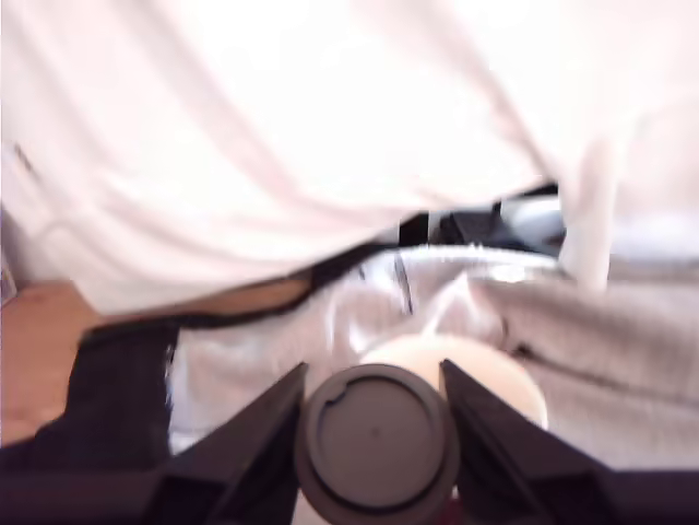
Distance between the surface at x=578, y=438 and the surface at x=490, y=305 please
The segment joining the surface at x=578, y=438 and the surface at x=490, y=305 has a length of 8.0 cm.
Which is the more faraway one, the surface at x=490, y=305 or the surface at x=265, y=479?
Of the surface at x=490, y=305 and the surface at x=265, y=479, the more distant from the viewpoint is the surface at x=490, y=305.
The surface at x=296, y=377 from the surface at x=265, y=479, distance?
In the real scene, the surface at x=296, y=377 and the surface at x=265, y=479 are separated by 3.1 cm, point to point.
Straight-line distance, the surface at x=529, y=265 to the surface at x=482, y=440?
A straight line from the surface at x=529, y=265 to the surface at x=482, y=440 would be 21.0 cm long.
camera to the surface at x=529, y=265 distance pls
The picture puts the surface at x=529, y=265 at a depth of 28.5 cm.
